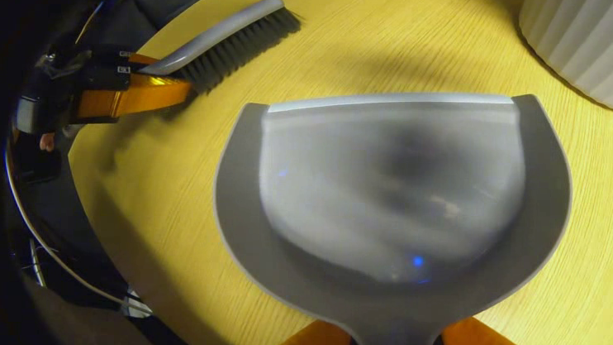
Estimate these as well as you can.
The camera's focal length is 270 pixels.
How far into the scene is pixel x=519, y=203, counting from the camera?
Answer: approx. 120 millimetres
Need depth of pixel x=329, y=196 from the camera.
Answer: approx. 164 millimetres
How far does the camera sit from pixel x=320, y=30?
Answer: approx. 211 millimetres
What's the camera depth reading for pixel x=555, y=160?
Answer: approx. 99 millimetres
